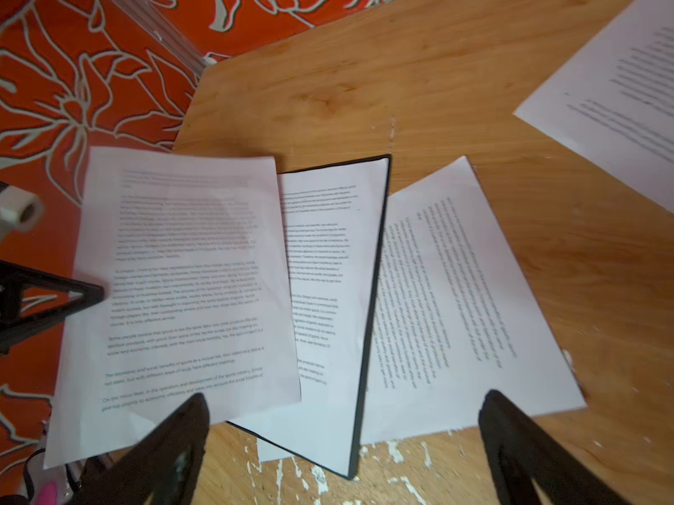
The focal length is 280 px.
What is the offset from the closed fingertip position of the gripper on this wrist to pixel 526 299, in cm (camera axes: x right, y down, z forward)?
(14.8, -1.4, 12.5)

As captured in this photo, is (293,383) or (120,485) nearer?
(120,485)

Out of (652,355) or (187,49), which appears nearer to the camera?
(652,355)

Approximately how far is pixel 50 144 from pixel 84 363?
48.3cm

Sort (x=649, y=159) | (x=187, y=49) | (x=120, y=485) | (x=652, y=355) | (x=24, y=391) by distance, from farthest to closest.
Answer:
1. (x=187, y=49)
2. (x=24, y=391)
3. (x=649, y=159)
4. (x=652, y=355)
5. (x=120, y=485)

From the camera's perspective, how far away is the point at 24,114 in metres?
0.50

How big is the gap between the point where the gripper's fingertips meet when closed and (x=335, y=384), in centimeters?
20.4

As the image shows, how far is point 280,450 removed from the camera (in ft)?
0.98

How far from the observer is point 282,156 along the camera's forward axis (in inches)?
17.08

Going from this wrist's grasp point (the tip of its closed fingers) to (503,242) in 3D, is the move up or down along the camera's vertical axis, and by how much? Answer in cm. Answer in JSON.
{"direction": "up", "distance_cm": 5.6}

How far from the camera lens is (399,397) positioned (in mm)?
251

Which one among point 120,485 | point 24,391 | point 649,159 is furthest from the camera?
point 24,391

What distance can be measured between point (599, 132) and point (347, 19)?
0.40m

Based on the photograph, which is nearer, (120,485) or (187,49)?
(120,485)

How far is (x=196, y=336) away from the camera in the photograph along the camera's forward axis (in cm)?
30.9

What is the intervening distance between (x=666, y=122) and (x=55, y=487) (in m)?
0.89

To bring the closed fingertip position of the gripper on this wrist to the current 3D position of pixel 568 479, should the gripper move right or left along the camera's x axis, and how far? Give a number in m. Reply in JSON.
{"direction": "right", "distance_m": 0.047}

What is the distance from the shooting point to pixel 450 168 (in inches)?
11.16

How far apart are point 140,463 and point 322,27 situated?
578 mm

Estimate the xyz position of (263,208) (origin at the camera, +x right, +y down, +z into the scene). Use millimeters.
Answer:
(-98, -55, 383)

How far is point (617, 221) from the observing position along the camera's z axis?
203 mm

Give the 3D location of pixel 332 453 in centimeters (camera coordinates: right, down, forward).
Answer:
(-0.4, 17.4, 26.9)

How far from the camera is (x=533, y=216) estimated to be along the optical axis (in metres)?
0.23

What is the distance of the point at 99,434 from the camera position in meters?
0.26

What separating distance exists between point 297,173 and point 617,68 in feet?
1.13

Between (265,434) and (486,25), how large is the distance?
490mm

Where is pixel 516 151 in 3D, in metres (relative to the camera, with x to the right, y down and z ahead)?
(0.167, -0.088, 0.255)
